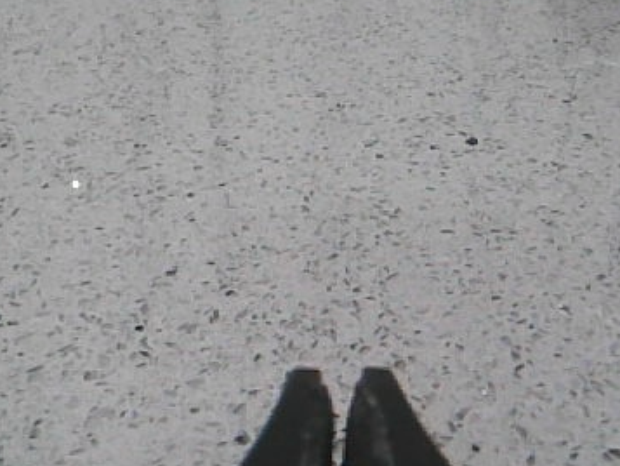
1. Range to the surface at [164, 428]?
[A] 12.3 inches [B] 6.9 inches [C] 22.0 inches [D] 3.9 inches
B
2. Compute the depth of the surface at [539, 28] in camera coordinates.
[A] 18.0 inches [B] 25.5 inches [C] 12.7 inches [D] 9.0 inches
C
3. Work out how far the surface at [412, 346] is from the camera's viewpoint.
[A] 2.9 inches [B] 7.6 inches [C] 4.7 inches [D] 12.2 inches
B
